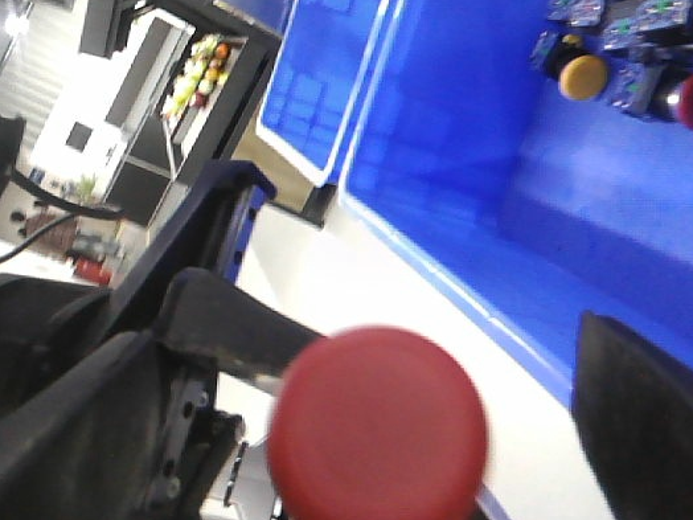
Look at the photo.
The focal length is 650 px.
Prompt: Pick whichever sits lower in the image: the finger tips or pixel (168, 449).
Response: Pixel (168, 449).

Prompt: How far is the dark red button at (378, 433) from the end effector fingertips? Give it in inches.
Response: 0.5 inches.

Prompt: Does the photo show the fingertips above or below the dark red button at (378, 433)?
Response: Above.

